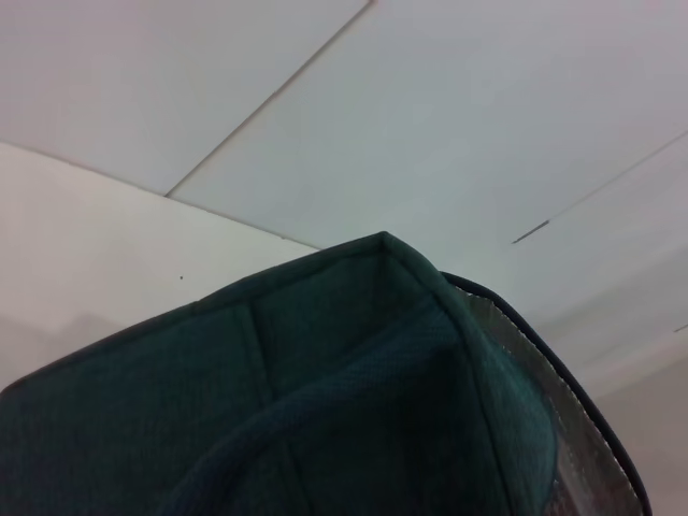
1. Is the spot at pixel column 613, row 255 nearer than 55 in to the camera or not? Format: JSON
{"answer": true}
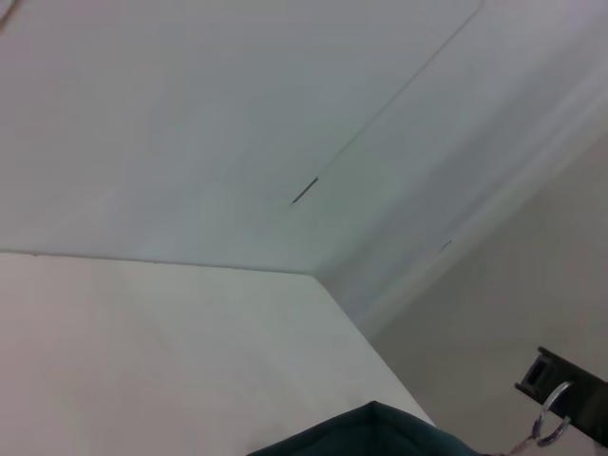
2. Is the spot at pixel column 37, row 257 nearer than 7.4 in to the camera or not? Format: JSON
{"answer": false}
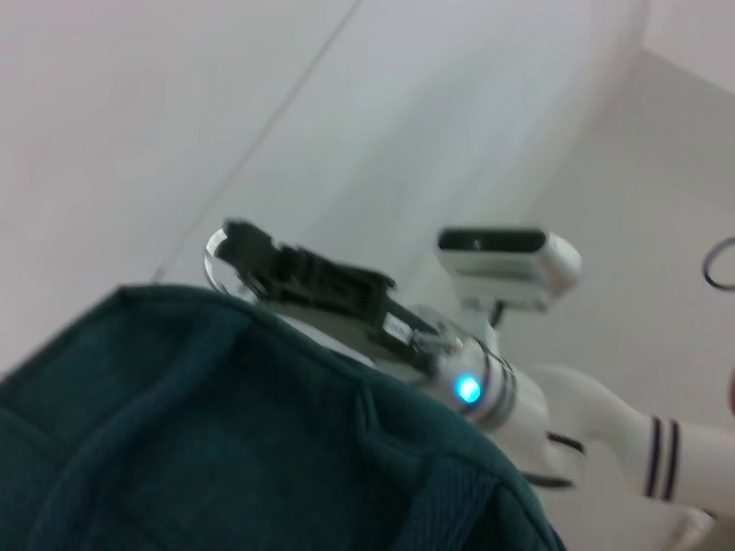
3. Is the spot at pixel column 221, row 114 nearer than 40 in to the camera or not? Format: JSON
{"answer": true}
